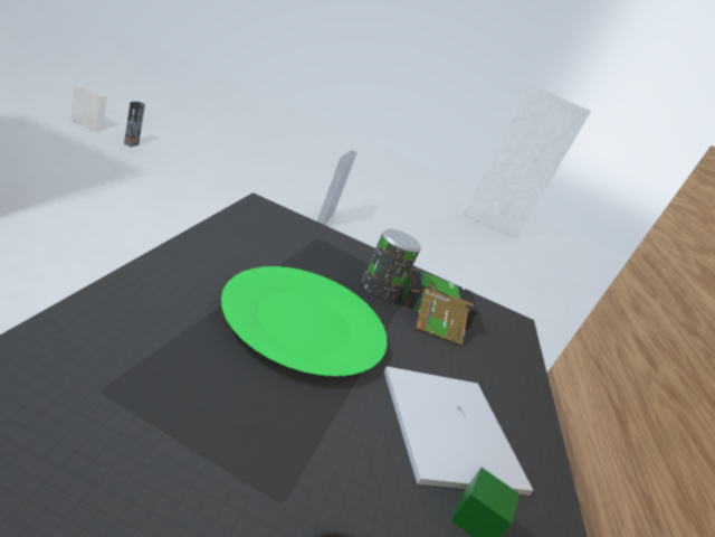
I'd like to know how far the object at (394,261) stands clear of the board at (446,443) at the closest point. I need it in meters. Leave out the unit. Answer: 0.193
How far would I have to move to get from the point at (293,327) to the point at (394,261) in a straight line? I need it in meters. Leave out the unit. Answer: 0.229
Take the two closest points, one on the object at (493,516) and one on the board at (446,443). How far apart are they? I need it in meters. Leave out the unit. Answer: 0.006
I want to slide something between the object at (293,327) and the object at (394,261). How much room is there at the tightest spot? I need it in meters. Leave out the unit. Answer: 0.058
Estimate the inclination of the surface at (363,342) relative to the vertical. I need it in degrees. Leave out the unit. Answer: 76
